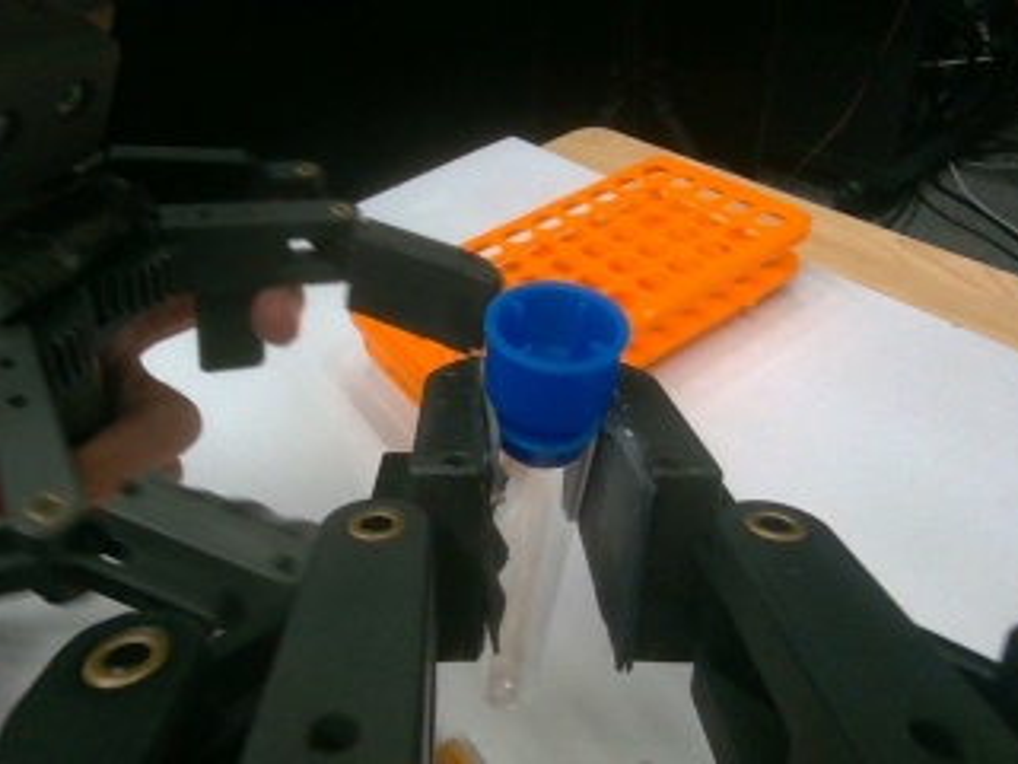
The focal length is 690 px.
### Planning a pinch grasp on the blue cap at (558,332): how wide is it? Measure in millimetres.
~15 millimetres

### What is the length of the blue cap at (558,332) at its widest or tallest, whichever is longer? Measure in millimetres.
~23 millimetres

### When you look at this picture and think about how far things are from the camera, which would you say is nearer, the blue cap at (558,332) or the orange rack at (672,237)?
the blue cap

